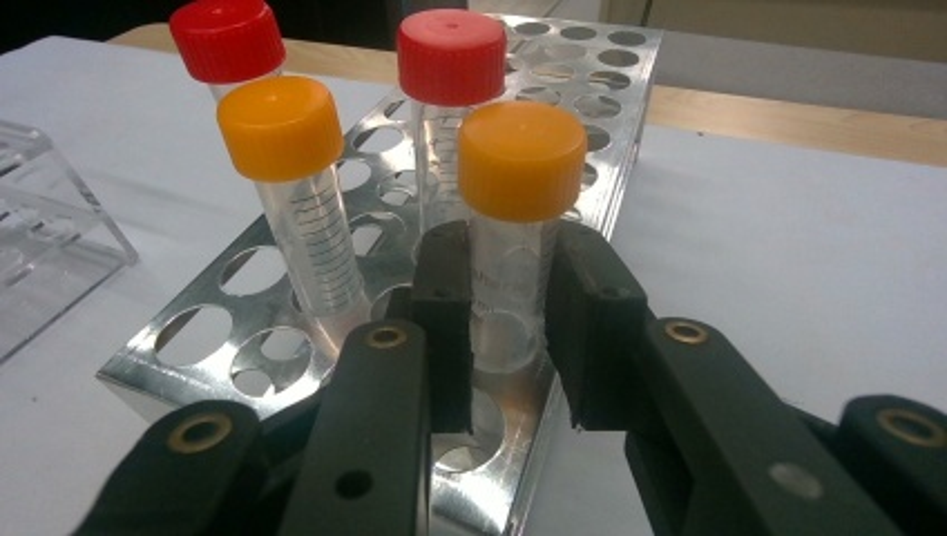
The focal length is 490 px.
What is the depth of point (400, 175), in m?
0.17
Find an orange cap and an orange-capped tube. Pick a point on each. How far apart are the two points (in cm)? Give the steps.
Orange cap: pixel (278, 117), depth: about 8.4 cm
Orange-capped tube: pixel (521, 139), depth: about 6.8 cm
Gap in the image plane: about 4.2 cm
Depth gap = 8.4 - 6.8 = 1.6 cm
Distance = sqrt(gap in the image plane^2 + depth gap^2) = sqrt(4.2^2 + 1.6^2) = 4.5 cm
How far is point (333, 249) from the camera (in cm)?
10.9
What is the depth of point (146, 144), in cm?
32.7
